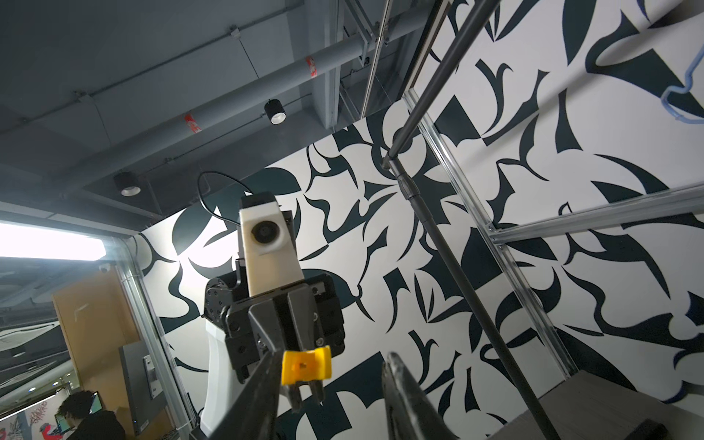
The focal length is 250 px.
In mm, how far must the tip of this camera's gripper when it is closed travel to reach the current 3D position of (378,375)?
733

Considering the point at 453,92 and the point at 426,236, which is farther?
the point at 426,236

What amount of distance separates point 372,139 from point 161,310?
809 millimetres

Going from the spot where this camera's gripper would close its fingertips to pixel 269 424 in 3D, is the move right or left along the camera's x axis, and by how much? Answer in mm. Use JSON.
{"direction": "left", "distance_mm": 19}

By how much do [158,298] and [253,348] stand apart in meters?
0.685

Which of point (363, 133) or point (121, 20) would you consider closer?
point (363, 133)

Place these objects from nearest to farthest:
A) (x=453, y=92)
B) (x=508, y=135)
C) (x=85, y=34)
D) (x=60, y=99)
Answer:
(x=508, y=135) < (x=453, y=92) < (x=85, y=34) < (x=60, y=99)

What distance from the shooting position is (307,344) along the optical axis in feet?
0.554

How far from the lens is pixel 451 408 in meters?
0.712

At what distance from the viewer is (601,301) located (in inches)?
21.73

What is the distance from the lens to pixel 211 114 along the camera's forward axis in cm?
200.7

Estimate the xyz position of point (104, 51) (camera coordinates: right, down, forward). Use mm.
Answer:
(-1825, -1243, 1916)

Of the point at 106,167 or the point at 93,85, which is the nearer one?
the point at 106,167

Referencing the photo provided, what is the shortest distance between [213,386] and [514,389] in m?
0.818

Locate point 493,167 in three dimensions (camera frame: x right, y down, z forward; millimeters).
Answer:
(418, -137, 664)

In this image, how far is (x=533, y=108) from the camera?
50.3 cm

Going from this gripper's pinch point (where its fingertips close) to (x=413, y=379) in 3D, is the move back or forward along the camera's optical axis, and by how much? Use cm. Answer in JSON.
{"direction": "back", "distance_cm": 1.9}

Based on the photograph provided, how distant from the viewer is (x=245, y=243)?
0.191 metres

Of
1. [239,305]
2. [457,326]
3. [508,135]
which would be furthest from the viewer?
[457,326]

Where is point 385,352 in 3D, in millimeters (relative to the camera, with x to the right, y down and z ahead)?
(137, 362, 729)

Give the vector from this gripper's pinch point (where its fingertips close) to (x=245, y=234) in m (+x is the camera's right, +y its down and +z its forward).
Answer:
(-0.072, -0.042, 0.091)

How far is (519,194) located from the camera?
625 millimetres

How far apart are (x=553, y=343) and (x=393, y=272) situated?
19.38 inches

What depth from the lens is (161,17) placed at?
1.932m

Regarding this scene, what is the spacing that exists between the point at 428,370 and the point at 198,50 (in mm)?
2902

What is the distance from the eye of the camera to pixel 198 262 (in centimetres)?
73.8

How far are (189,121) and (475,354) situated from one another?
2.313 m
